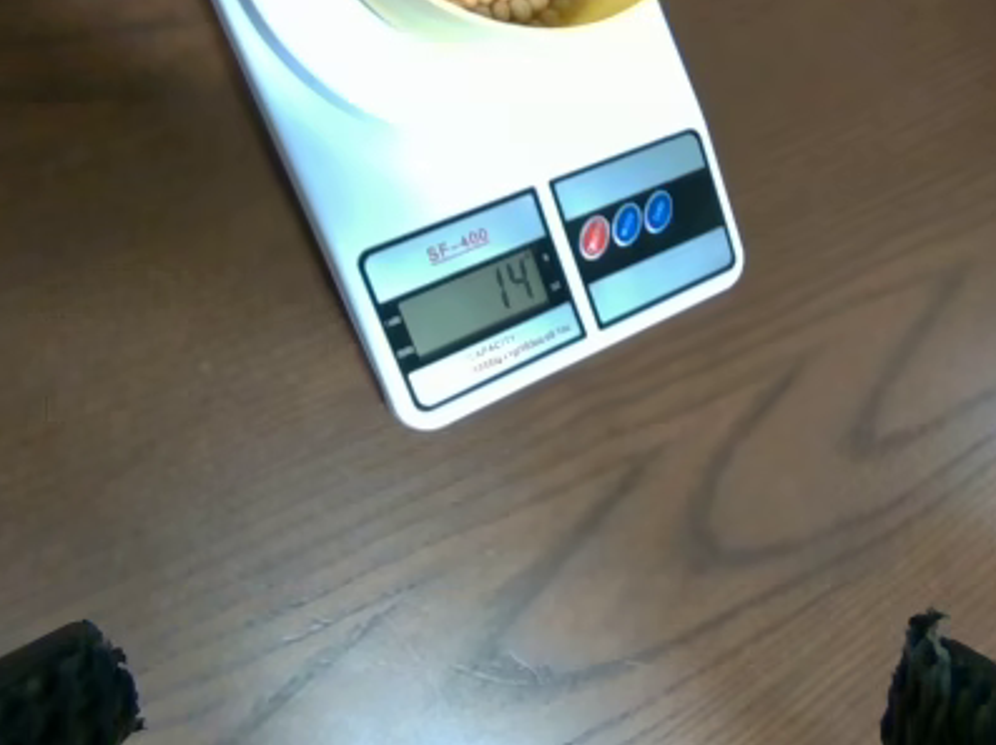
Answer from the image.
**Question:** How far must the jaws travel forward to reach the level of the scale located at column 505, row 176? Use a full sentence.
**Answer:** The fingertips would come level with the scale located at column 505, row 176 after a forward move of 207 millimetres.

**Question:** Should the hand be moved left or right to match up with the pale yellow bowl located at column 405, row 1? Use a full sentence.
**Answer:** The lateral correction needed for the pale yellow bowl located at column 405, row 1 is to the left.

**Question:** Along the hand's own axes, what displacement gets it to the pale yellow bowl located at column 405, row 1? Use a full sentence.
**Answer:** In the end effector's own frame, reaching the pale yellow bowl located at column 405, row 1 takes a move of 29 millimetres to the left, 71 millimetres up and 167 millimetres forward.

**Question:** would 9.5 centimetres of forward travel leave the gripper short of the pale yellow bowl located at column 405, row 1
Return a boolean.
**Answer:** true

